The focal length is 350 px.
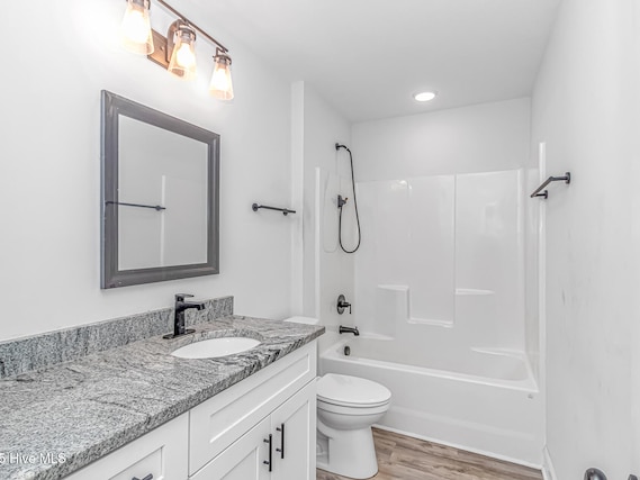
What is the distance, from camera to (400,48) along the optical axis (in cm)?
197

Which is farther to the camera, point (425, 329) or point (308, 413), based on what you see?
point (425, 329)

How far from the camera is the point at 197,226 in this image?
1629 millimetres

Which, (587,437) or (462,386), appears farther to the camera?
(462,386)

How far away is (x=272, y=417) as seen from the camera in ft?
4.05

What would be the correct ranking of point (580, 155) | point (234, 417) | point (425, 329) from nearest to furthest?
point (234, 417) < point (580, 155) < point (425, 329)

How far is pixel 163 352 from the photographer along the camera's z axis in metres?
1.22

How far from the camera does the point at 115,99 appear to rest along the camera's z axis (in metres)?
1.26

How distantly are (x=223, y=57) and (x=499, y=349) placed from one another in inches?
107

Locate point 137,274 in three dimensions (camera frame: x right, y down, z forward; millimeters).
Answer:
(-700, 134, 1338)

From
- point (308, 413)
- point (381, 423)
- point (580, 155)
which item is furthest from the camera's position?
point (381, 423)

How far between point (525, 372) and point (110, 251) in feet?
8.54

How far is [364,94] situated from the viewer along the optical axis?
103 inches

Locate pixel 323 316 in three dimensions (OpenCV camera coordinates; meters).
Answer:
(0.03, 0.57, 2.59)

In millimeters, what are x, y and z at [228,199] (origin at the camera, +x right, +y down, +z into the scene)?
(-481, -214, 1833)

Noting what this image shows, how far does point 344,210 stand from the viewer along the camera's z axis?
3.04 m

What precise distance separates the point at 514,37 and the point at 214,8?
155cm

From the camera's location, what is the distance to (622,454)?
87cm

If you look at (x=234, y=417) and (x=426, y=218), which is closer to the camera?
(x=234, y=417)

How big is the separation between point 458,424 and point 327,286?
126cm

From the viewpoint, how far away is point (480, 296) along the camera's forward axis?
274cm

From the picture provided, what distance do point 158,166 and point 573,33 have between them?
176cm

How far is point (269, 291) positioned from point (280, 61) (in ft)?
4.66
